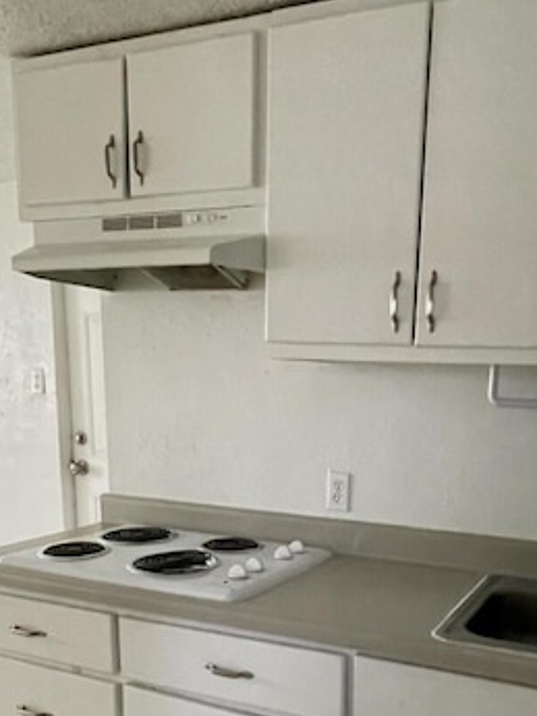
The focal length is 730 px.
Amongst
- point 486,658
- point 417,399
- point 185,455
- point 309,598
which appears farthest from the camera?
point 185,455

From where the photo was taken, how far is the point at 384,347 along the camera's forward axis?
1700 mm

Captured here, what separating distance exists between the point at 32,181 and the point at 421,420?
1.25 m

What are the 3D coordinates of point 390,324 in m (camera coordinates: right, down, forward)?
(0.28, -0.06, 1.69)

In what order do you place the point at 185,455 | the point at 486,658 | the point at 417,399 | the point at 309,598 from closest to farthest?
the point at 486,658 → the point at 309,598 → the point at 417,399 → the point at 185,455

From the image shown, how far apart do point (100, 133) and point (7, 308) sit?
1.63 metres

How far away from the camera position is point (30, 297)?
3465mm

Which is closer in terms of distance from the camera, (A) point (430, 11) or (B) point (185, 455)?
(A) point (430, 11)

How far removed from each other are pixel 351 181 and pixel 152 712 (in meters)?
1.30

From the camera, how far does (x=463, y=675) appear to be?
1229 millimetres

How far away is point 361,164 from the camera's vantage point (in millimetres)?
1758

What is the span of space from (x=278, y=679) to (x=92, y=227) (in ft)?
4.29

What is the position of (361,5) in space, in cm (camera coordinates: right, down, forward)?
(22, -72, 180)

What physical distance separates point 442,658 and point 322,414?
37.0 inches

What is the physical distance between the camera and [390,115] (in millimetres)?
1730

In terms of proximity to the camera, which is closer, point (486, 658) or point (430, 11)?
point (486, 658)

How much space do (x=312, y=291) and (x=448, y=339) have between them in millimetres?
357

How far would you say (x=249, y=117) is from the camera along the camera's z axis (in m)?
1.93

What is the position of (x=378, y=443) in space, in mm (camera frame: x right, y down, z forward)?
(308, 243, 1985)

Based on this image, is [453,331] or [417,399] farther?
[417,399]

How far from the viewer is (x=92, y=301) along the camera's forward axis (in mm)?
3329

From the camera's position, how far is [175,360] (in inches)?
93.0

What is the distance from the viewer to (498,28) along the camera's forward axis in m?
1.63
